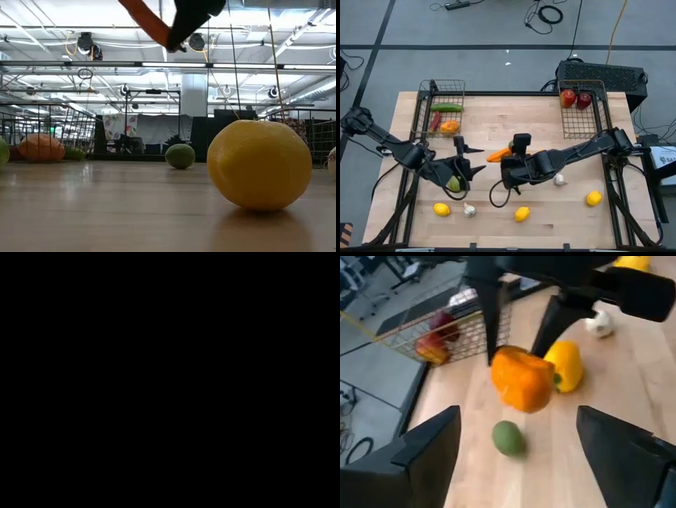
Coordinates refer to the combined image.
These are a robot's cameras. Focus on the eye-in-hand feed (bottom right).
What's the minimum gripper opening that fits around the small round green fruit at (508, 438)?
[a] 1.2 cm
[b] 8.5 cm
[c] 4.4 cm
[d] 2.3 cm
[c]
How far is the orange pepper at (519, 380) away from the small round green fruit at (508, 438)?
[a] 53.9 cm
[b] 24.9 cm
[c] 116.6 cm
[b]
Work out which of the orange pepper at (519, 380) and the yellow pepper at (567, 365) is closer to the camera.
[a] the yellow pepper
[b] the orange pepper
[b]
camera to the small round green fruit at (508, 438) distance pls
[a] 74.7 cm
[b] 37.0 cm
[b]
